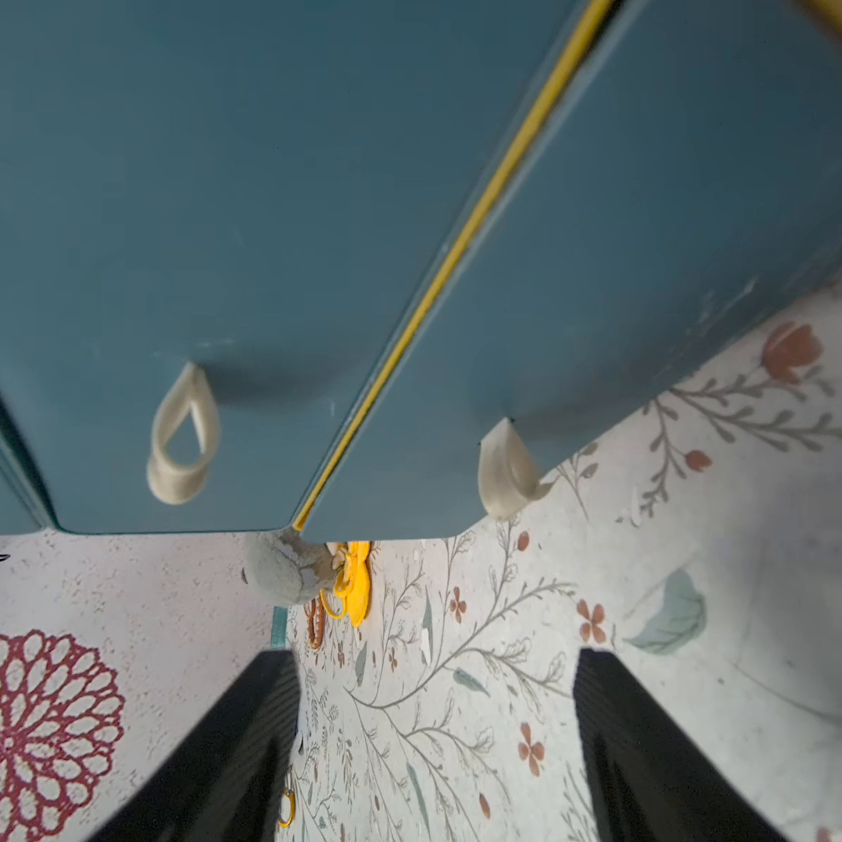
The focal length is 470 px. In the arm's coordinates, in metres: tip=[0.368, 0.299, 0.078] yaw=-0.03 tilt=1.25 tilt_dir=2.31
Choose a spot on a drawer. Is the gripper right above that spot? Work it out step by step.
Drawer: pixel (731, 156)
Where the gripper would land: (668, 657)
Gap right in the picture ≈ 0.063 m
Gap up in the picture ≈ 0.075 m
Picture right, in the arm's axes = (cos(yaw), sin(yaw)) = (cos(-0.03), sin(-0.03)) = (1.000, -0.030)
Picture up, in the arm's axes = (-sin(yaw), cos(yaw)) = (0.030, 1.000)
Move = gap right · picture right + gap up · picture up = 0.063 · (1.000, -0.030) + 0.075 · (0.030, 1.000) = (0.065, 0.073) m
Goal = tip + move = (0.368, 0.299) + (0.065, 0.073) = (0.433, 0.372) m
Distance to move = √(0.065² + 0.073²) = 0.098 m
Lined up (within 0.02 m)? 0.098 ≥ 0.02, so no
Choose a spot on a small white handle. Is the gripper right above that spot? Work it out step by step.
Small white handle: pixel (175, 480)
Where the gripper would land: (668, 657)
Gap right in the picture ≈ -0.002 m
Gap up in the picture ≈ 0.034 m
Picture right, in the arm's axes = (cos(yaw), sin(yaw)) = (cos(-0.03), sin(-0.03)) = (1.000, -0.030)
Picture up, in the arm's axes = (-sin(yaw), cos(yaw)) = (0.030, 1.000)
Move = gap right · picture right + gap up · picture up = -0.002 · (1.000, -0.030) + 0.034 · (0.030, 1.000) = (-0.001, 0.034) m
Goal = tip + move = (0.368, 0.299) + (-0.001, 0.034) = (0.367, 0.333) m
Distance to move = √((-0.001)² + 0.034²) = 0.034 m
Lined up (within 0.02 m)? 0.034 ≥ 0.02, so no
